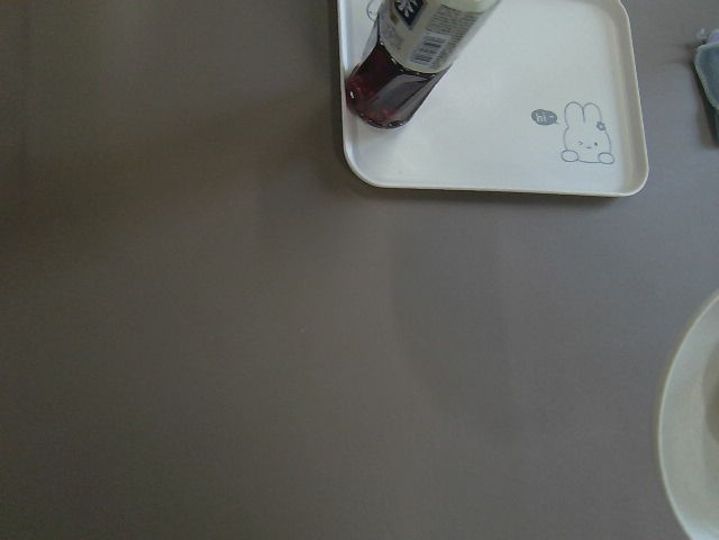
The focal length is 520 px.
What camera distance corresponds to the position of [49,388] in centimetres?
37.1

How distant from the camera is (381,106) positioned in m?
0.42

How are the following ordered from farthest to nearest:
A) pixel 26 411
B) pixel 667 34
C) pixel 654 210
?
pixel 667 34
pixel 654 210
pixel 26 411

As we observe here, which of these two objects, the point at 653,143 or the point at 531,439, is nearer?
the point at 531,439

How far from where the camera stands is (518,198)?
19.18 inches

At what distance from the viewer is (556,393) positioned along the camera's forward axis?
1.537 ft

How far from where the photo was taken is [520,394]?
46.0cm

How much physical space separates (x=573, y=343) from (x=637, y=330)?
73 mm

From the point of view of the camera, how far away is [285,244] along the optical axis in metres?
0.43

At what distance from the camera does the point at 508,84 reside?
0.50 meters

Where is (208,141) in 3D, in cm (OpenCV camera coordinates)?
(-12.3, -10.7, 42.3)

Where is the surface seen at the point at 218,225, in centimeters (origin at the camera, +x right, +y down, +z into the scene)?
(-11.3, -3.8, 41.6)

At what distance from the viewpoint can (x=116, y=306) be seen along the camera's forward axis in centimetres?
38.9

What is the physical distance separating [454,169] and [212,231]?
21.9 cm

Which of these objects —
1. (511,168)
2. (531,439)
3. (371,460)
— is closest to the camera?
(371,460)

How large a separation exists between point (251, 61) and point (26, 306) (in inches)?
10.21

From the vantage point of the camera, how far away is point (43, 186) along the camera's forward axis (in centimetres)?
38.8

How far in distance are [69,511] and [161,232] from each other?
20.8cm

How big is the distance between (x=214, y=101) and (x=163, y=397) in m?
0.24

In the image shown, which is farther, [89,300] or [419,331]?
[419,331]

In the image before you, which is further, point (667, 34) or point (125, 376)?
point (667, 34)

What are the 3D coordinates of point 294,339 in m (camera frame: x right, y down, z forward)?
(-0.052, 0.053, 0.418)

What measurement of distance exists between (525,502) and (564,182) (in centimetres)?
29.2
